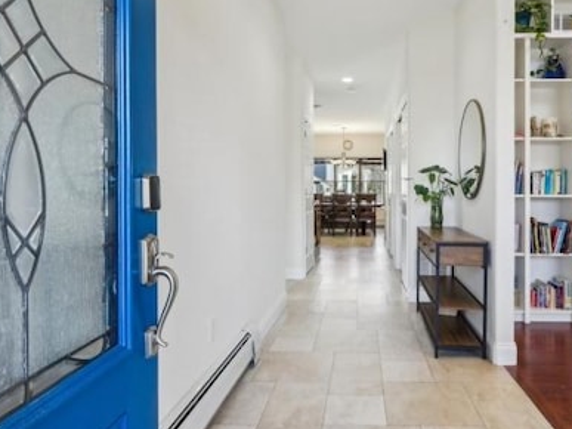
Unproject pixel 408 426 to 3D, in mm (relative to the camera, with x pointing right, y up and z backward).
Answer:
(589, -1006, -2000)

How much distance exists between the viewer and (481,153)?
3052 mm

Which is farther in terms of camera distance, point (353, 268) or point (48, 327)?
point (353, 268)

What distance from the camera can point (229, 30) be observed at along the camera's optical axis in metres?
2.59

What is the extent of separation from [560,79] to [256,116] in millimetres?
2535

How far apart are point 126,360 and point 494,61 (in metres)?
2.72

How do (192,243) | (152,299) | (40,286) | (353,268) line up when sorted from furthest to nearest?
(353,268)
(192,243)
(152,299)
(40,286)

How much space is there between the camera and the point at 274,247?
150 inches

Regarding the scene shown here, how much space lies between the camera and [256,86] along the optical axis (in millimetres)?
3238

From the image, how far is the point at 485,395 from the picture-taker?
7.38ft

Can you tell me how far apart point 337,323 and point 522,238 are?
1733mm

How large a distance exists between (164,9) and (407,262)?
137 inches

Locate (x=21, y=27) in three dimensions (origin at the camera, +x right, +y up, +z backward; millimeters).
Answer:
(-447, 325, -830)

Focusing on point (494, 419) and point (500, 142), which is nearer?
point (494, 419)

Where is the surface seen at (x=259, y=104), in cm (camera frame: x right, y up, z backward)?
(-18, 83, -332)

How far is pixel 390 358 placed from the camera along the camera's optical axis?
2.85 metres

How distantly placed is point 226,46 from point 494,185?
6.19ft

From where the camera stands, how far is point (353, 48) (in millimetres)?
5120

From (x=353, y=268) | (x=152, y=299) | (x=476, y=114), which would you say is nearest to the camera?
(x=152, y=299)

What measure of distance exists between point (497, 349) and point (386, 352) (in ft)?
2.43

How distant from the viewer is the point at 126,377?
97 centimetres

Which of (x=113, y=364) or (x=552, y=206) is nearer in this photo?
(x=113, y=364)

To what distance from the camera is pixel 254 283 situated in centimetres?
310
